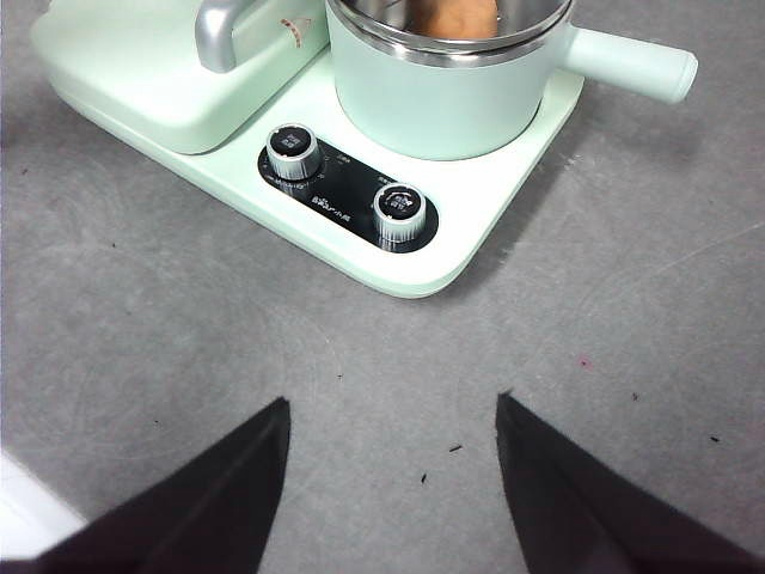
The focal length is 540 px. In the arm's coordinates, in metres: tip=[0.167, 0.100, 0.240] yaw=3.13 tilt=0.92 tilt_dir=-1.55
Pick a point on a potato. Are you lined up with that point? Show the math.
Potato: at (448, 18)
Going straight down, the gripper lands at: (404, 537)
Gap right in the picture ≈ 0.030 m
Gap up in the picture ≈ 0.271 m
Picture right, in the arm's axes = (cos(yaw), sin(yaw)) = (cos(3.13), sin(3.13)) = (-1.000, 0.012)
Picture up, in the arm's axes = (-sin(yaw), cos(yaw)) = (-0.012, -1.000)
Move = gap right × picture right + gap up × picture up = 0.030 × (-1.000, 0.012) + 0.271 × (-0.012, -1.000) = (-0.033, -0.271) m
Goal = tip + move = (0.167, 0.100) + (-0.033, -0.271) = (0.134, -0.171) m
Length of the move = √((-0.033)² + (-0.271)²) = 0.273 m
Lined up (within 0.02 m)? 0.273 ≥ 0.02, so no
